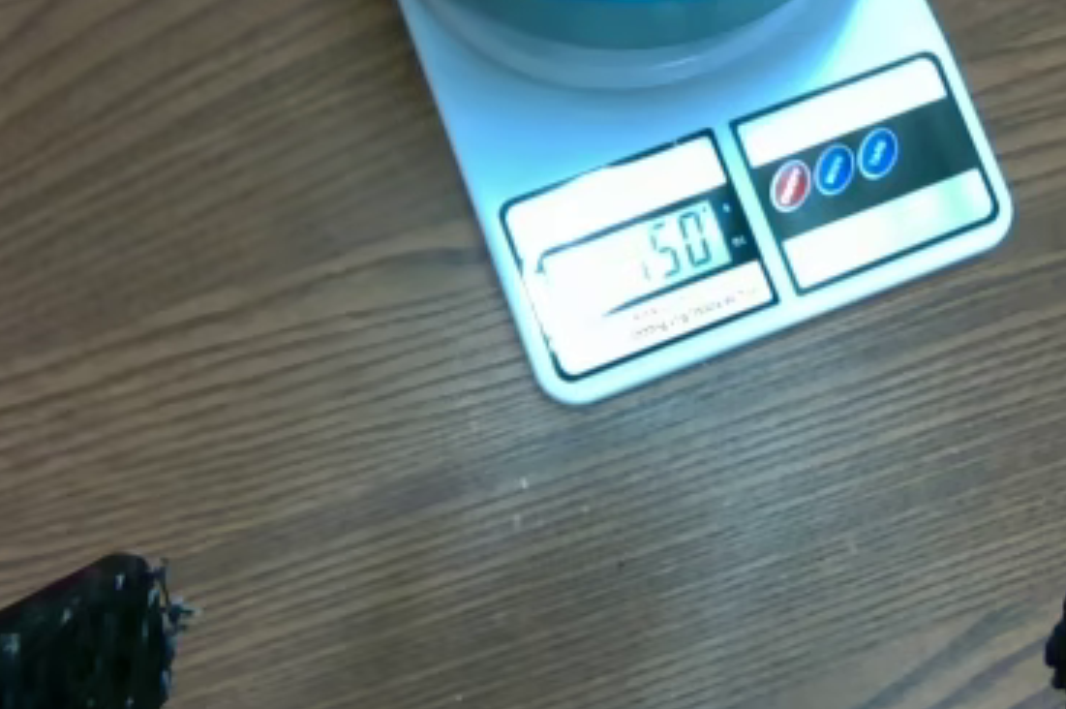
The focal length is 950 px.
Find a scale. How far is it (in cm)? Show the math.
Position in the image: (736, 178)
Edges: (464, 177), (927, 5)
Size in the image = √((927 - 464)² + (177 - 5)²) = 494 px
Real size ≈ 15.1 cm
Distance from the camera = focal length × real size / size in the image = 950 × 15.1 / 494 = 29.0 cm
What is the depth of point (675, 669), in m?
0.268
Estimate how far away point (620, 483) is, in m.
0.279
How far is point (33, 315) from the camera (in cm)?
28.9
